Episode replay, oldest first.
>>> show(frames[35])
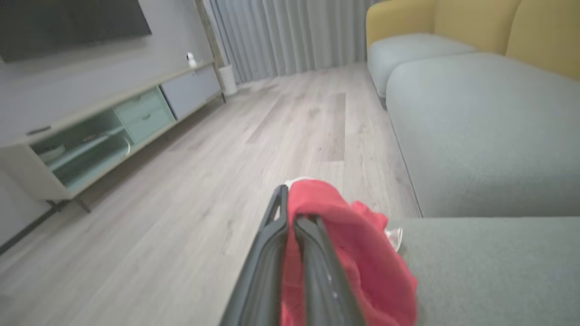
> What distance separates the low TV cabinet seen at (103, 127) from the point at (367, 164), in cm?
182cm
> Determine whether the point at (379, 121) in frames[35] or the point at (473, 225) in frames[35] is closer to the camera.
the point at (473, 225) in frames[35]
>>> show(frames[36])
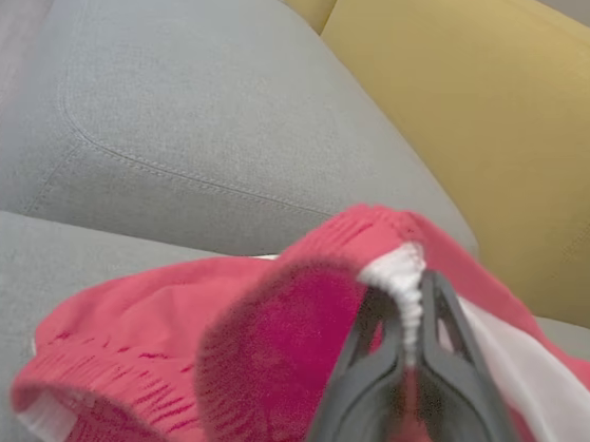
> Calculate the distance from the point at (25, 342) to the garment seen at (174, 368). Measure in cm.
9cm
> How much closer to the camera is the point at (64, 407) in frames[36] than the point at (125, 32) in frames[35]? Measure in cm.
164cm
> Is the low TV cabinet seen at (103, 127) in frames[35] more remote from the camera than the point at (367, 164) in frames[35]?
yes
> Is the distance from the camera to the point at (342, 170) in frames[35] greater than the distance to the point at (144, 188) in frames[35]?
no
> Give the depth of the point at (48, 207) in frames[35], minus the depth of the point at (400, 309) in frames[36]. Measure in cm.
132cm
